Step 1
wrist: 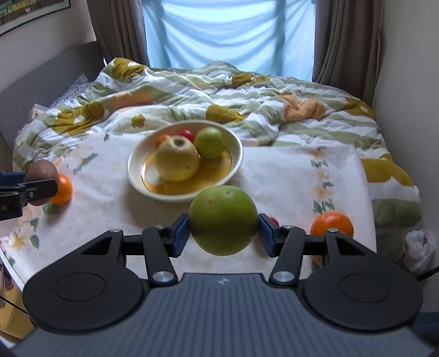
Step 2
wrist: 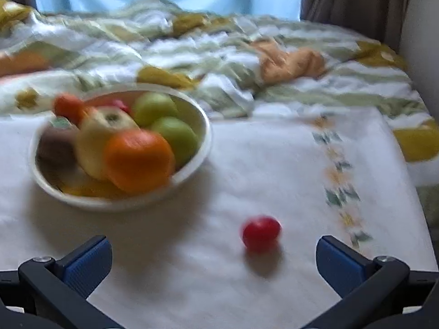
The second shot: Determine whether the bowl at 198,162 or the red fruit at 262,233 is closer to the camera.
the red fruit

